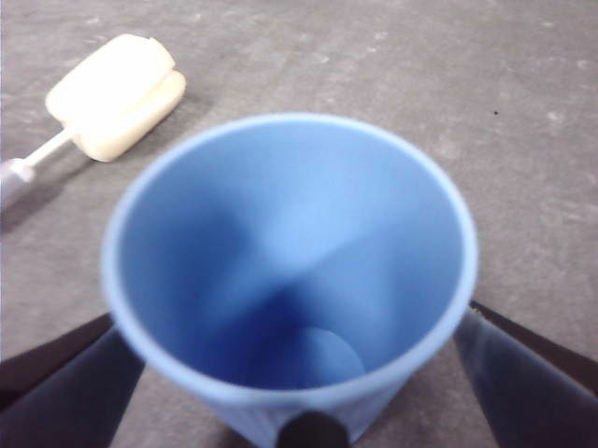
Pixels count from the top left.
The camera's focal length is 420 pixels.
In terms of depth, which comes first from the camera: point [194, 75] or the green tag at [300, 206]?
No green tag visible
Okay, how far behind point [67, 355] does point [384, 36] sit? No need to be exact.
Around 29 cm
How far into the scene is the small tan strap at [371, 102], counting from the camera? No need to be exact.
Not visible
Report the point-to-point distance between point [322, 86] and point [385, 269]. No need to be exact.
Around 23 cm
